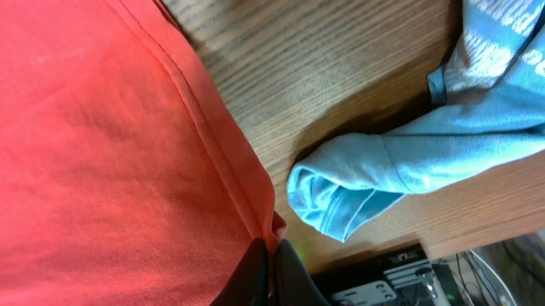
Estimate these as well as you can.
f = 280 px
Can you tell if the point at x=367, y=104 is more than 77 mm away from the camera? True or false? true
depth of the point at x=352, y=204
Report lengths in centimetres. ~21.3 cm
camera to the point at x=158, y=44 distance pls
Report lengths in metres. ~0.141 m
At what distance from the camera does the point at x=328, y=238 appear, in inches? ~11.5 in
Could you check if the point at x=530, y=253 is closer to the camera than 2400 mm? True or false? true
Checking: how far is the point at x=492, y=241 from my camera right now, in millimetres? ~321 mm
